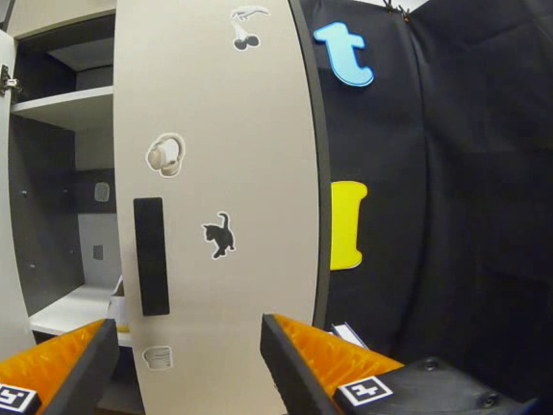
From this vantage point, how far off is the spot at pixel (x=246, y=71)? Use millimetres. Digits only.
362

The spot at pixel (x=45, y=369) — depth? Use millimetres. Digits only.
75

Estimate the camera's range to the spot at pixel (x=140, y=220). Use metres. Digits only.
0.326

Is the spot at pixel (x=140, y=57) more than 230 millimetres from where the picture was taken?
Yes

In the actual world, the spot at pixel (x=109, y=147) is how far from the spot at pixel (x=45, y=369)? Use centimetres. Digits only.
67.8

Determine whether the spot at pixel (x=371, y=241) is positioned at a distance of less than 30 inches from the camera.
No

